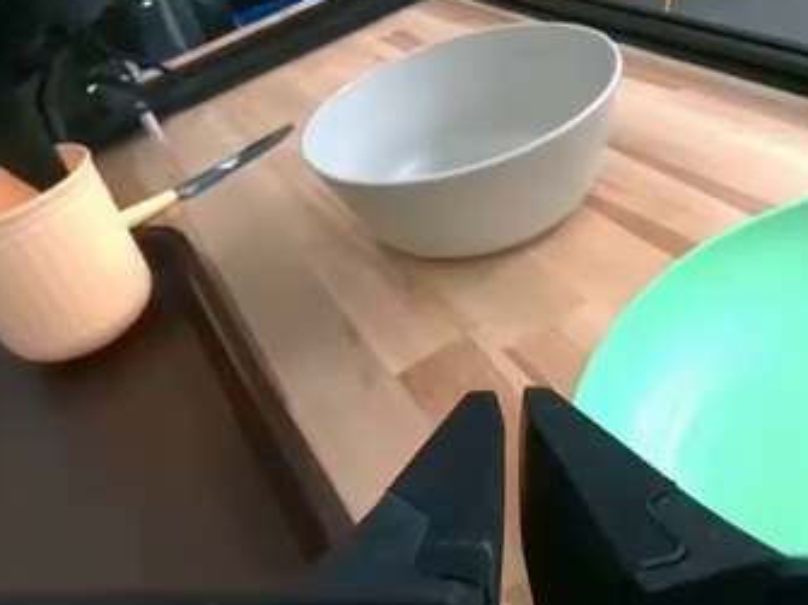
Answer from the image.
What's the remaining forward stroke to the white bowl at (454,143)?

Roughly 38.7 centimetres.

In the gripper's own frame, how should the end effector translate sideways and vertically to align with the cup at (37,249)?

Left: 20.5 centimetres, then down: 6.2 centimetres.

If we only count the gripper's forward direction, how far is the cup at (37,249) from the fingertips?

Roughly 27.0 centimetres.

